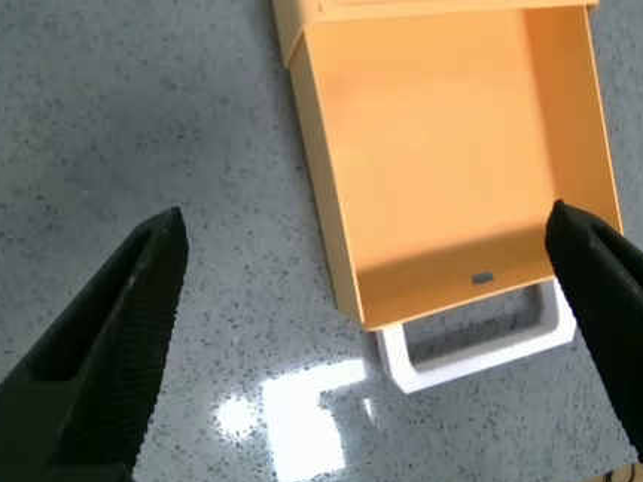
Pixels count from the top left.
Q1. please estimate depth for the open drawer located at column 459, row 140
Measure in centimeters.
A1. 35.6

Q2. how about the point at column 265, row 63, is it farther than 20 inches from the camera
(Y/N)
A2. N

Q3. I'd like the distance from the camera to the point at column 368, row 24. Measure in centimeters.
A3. 33.7

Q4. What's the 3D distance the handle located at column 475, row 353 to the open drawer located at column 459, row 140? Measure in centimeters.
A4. 15.4

